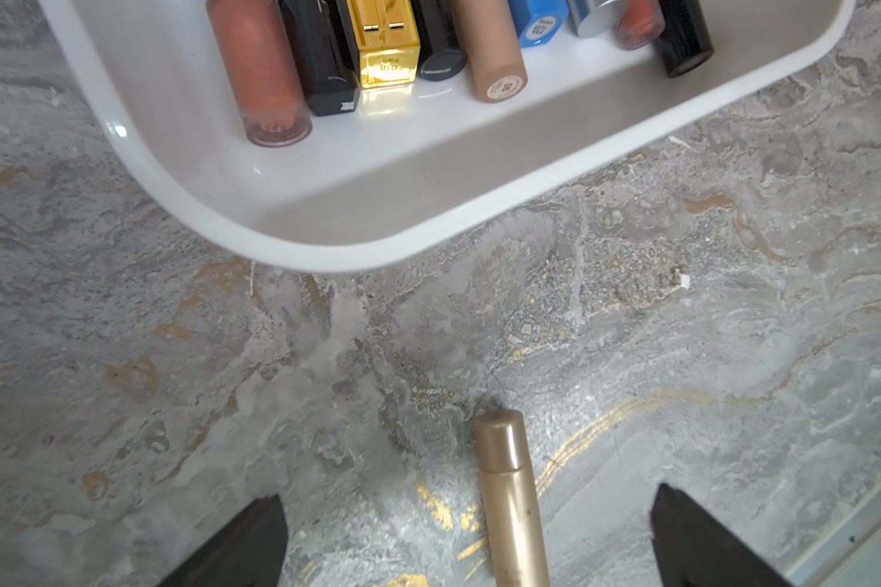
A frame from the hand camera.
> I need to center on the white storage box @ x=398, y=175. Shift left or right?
left
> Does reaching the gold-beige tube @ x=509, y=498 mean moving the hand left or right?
right
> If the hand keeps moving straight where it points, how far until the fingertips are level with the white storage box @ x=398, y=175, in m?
0.098
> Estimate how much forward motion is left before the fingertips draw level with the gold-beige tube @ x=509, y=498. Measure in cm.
3.2
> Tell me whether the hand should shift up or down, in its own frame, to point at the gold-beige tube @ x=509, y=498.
down
